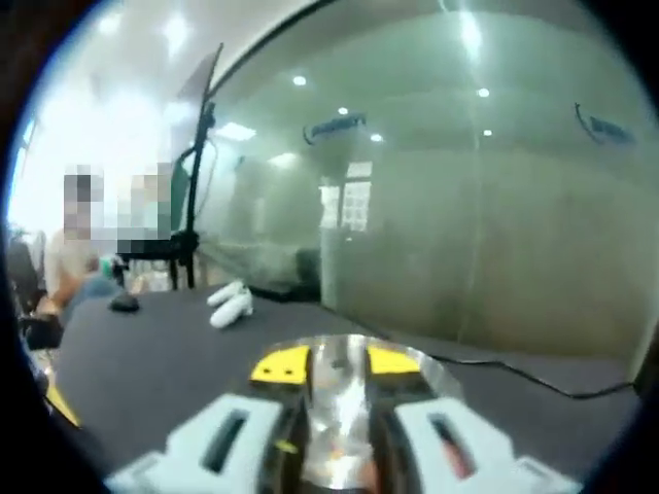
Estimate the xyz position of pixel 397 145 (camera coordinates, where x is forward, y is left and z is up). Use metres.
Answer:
(0.460, -0.142, 0.247)

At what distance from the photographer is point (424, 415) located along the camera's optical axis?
0.187ft

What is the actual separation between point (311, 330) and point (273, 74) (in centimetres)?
107.8

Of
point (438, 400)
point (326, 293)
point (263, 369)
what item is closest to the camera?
point (438, 400)

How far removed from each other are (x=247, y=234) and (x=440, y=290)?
79.1 centimetres

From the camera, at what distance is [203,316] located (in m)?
0.42

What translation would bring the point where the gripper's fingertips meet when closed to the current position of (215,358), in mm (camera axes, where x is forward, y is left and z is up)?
(155, 214, -126)

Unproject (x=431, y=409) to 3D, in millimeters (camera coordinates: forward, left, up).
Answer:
(60, -36, -61)

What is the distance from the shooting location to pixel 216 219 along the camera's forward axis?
3.729ft

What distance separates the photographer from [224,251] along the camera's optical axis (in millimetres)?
1075

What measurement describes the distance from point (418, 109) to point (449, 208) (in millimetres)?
252

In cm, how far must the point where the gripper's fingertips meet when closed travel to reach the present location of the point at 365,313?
45.1

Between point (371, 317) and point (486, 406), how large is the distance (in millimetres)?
380

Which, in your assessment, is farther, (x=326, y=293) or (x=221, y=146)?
(x=221, y=146)

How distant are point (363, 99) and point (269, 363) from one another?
0.63 meters

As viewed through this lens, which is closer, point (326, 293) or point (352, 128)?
point (352, 128)

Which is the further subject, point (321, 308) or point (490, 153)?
point (321, 308)

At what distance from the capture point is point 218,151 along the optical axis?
3.653ft

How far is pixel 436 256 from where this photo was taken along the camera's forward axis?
428 mm

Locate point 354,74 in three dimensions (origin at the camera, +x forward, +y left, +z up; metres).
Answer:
(0.501, -0.050, 0.534)

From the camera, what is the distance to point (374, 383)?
84 millimetres

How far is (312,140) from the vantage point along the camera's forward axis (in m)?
0.62

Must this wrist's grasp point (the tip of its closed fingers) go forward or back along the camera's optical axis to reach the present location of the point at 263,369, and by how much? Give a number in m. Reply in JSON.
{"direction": "back", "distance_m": 0.037}

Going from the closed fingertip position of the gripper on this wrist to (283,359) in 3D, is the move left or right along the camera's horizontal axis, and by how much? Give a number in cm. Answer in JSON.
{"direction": "left", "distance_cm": 4.1}

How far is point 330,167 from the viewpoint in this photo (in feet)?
1.94

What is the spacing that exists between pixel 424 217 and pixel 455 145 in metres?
0.18

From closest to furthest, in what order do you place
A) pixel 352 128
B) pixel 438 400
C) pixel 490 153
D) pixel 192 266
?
pixel 438 400, pixel 490 153, pixel 352 128, pixel 192 266
